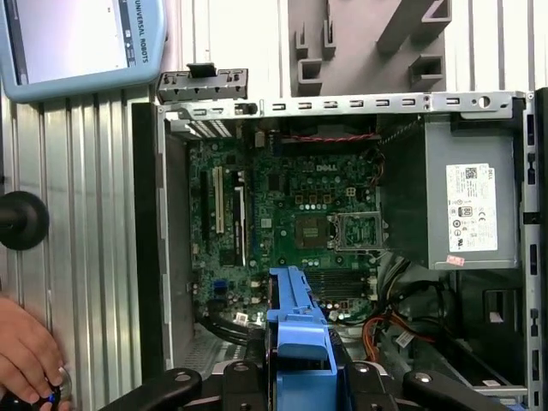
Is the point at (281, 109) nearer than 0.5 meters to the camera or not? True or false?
true
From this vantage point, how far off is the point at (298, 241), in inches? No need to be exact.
17
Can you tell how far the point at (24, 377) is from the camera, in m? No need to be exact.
0.42
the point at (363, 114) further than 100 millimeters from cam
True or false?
true
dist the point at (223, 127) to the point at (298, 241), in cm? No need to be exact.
17
